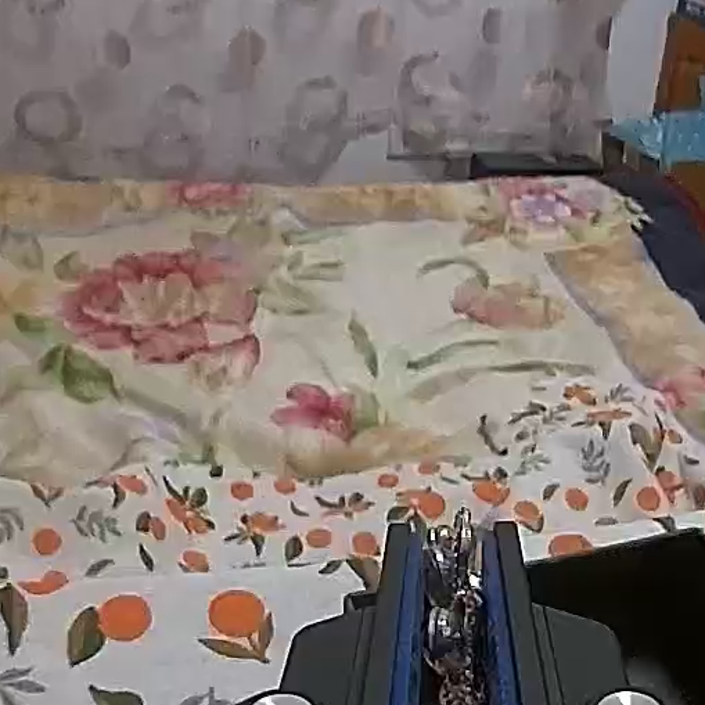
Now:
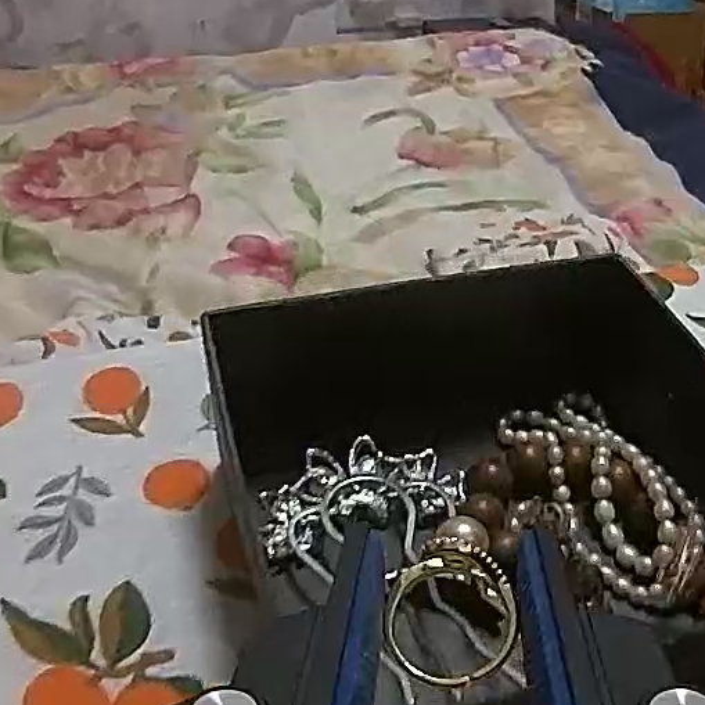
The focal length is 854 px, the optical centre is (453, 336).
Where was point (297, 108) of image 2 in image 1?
[354, 251]
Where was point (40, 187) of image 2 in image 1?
[101, 311]
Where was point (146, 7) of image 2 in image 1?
[202, 119]
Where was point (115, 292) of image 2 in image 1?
[176, 433]
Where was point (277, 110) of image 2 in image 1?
[335, 251]
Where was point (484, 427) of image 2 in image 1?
hidden
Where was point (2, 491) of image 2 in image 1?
out of view
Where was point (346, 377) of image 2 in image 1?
hidden
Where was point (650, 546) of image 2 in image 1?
out of view
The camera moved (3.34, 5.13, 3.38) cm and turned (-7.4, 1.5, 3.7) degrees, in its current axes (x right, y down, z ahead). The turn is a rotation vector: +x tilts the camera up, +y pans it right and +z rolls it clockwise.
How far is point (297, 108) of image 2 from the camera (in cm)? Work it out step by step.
In image 1: (354, 251)
Lens distortion: too large to triangulate
Depth ≈ 116.0 cm
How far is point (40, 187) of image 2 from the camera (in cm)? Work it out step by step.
In image 1: (101, 311)
Lens distortion: too large to triangulate
Depth ≈ 95.4 cm
